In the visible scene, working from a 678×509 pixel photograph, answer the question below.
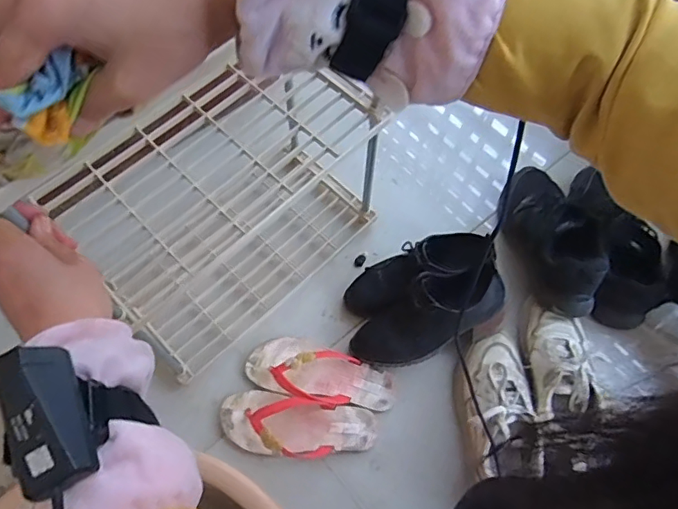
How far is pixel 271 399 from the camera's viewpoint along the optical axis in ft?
2.598

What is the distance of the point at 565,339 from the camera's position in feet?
2.586

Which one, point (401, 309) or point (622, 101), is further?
point (401, 309)

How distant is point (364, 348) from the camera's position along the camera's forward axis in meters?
0.780

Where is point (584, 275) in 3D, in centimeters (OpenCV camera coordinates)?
(35.4, 3.0, 75.5)

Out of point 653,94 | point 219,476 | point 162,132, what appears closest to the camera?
point 653,94

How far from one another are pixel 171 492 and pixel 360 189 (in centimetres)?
69.8

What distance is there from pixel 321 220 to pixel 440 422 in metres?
0.388

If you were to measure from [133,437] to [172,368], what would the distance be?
52.9 centimetres

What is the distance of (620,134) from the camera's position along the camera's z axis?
249 millimetres

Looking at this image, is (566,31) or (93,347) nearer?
(566,31)

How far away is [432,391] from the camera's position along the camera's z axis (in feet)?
2.585

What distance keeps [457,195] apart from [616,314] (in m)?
0.316

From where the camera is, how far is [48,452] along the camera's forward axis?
246mm

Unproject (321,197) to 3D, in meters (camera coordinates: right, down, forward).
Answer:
(-0.032, -0.102, 0.938)

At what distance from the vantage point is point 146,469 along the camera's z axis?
0.896ft

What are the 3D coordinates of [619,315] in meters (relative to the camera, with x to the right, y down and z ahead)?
(0.445, 0.096, 0.829)

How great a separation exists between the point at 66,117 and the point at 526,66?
0.793 ft

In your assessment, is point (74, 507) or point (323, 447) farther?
point (323, 447)

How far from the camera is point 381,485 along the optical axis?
0.749m

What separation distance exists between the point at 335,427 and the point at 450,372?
19.2 cm

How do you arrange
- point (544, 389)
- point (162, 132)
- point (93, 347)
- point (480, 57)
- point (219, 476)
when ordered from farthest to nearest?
point (544, 389) → point (162, 132) → point (219, 476) → point (93, 347) → point (480, 57)

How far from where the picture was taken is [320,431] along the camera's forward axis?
760 mm
